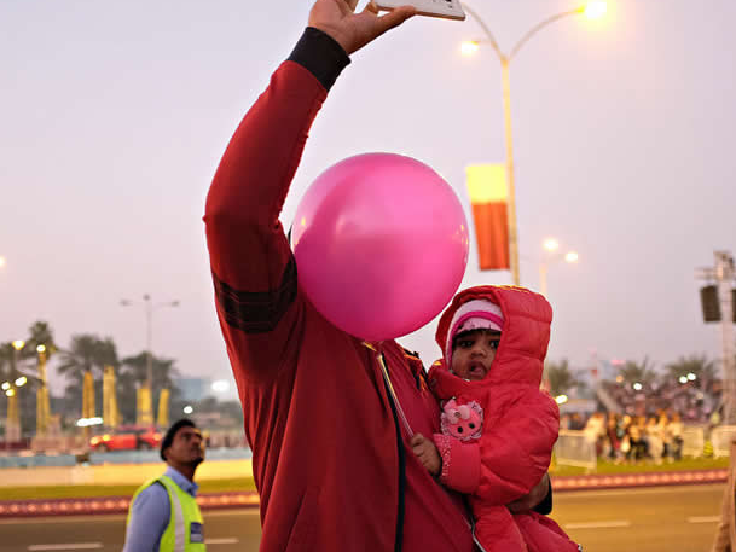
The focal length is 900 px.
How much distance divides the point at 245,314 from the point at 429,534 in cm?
66

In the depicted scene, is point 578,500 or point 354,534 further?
point 578,500

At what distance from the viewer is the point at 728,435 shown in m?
32.4

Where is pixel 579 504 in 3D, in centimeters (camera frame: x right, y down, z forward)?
(414, 447, 1757)

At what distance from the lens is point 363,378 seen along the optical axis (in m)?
1.95

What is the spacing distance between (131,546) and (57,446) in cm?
4129

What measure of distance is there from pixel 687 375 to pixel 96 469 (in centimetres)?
6346

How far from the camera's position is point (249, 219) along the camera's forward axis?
5.56 feet

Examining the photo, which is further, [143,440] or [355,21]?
[143,440]

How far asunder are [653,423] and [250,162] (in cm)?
3099

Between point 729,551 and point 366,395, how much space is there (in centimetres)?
422

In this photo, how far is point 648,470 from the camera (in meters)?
24.2

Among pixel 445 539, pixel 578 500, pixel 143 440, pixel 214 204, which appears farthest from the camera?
pixel 143 440

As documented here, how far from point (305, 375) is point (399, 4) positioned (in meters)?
0.82

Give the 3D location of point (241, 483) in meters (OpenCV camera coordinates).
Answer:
(-3.16, 5.17, 22.35)

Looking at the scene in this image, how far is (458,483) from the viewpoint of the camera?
2056mm

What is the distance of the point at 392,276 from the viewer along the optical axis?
1.94 m

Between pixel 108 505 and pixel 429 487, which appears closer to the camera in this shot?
pixel 429 487

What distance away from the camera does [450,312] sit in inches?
100

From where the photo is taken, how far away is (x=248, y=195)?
5.57ft

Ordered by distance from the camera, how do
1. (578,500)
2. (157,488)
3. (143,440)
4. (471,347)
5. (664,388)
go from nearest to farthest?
(471,347) → (157,488) → (578,500) → (143,440) → (664,388)

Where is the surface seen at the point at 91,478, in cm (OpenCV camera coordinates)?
(-742, 544, 2409)

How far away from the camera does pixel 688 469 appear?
24903 mm
